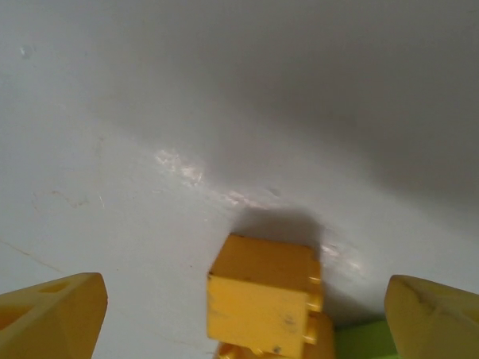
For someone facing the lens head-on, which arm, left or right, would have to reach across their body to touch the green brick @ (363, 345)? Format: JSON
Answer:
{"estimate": "right"}
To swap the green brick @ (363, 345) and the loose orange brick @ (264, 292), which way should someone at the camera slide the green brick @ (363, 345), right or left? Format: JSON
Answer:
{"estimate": "left"}
